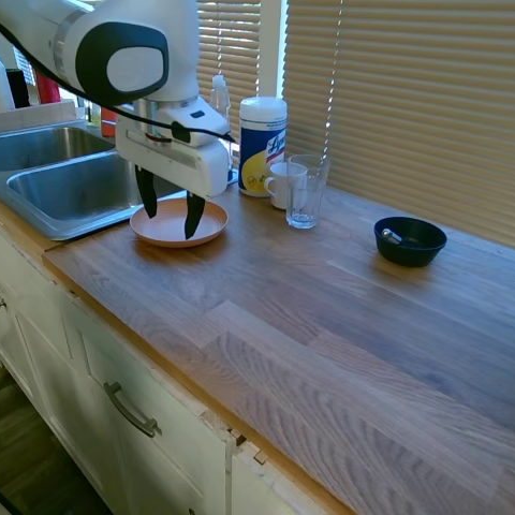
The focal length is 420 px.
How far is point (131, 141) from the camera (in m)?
0.63
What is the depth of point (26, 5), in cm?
46.2
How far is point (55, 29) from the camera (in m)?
0.45
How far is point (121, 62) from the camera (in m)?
0.44
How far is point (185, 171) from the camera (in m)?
0.58
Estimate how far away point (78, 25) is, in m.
0.43
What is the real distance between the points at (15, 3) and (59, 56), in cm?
7.7
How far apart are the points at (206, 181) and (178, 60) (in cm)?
15.0
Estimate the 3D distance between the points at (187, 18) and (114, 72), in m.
0.11
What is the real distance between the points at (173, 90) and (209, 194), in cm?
13.9
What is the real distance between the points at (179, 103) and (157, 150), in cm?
9.2
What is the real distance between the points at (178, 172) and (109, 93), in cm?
16.5
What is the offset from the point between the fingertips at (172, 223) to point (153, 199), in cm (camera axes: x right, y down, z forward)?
-3.0, -4.0, -0.1
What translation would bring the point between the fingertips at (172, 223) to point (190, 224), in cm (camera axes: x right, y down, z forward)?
3.5, 0.5, -4.8
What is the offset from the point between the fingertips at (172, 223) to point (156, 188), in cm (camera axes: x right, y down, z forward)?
-2.5, -5.7, -0.9
